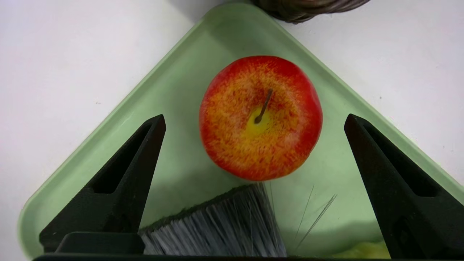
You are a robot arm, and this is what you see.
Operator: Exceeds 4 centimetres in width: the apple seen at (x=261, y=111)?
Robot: yes
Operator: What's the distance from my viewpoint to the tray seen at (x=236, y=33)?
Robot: about 20.3 centimetres
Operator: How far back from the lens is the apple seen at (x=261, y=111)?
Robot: about 13.2 centimetres
